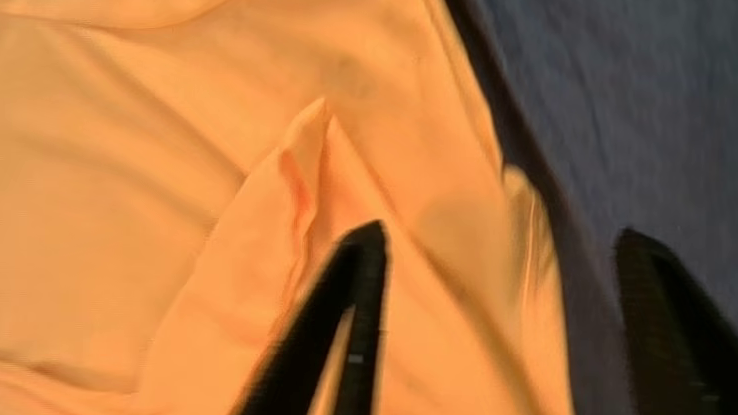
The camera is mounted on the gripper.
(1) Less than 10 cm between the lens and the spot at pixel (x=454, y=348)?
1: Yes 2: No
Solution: 2
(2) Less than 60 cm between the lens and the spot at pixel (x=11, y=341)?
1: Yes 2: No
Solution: 1
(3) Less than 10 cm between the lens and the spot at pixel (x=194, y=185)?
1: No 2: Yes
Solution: 1
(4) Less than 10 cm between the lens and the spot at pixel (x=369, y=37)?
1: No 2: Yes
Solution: 1
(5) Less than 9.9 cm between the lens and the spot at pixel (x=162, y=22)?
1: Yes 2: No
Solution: 2
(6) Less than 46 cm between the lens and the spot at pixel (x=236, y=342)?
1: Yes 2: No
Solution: 1
